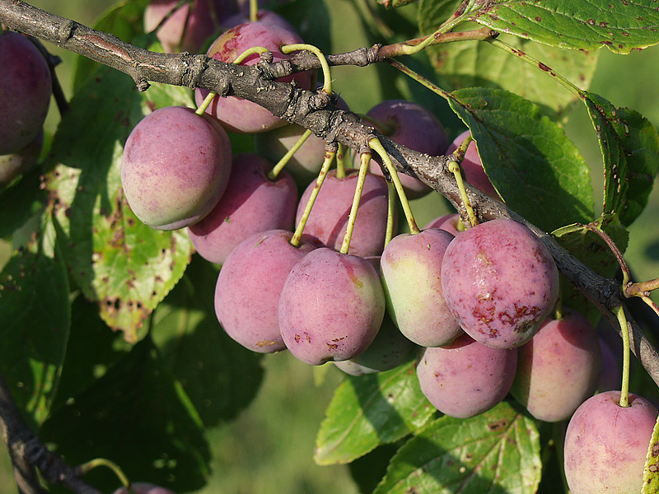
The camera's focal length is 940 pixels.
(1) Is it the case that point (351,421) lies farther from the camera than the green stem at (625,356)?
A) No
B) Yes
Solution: B) Yes
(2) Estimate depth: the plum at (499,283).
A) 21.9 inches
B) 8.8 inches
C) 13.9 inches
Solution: B) 8.8 inches
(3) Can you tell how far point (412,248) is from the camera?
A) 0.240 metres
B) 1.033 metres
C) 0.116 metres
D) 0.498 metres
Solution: A) 0.240 metres
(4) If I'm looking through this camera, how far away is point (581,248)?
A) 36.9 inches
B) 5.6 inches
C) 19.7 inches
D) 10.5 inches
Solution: D) 10.5 inches
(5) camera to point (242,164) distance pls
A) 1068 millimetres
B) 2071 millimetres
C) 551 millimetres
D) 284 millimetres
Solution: D) 284 millimetres
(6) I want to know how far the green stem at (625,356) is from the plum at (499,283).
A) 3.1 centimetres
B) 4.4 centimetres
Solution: B) 4.4 centimetres
